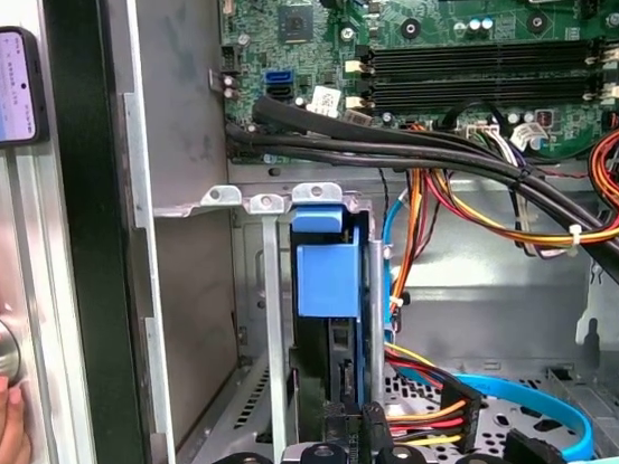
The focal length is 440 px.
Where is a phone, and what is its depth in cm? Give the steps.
Location: (7, 101)
Opposite edges: (8, 27), (8, 145)
Size in pixels = 145 − 27 = 118 px
Real size ≈ 8.0 cm
Distance = focal length × real size ÷ size in pixels = 440 × 8.0 ÷ 118 = 29.8 cm
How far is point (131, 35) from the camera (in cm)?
14.1
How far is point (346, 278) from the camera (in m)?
0.156
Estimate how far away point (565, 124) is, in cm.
27.1
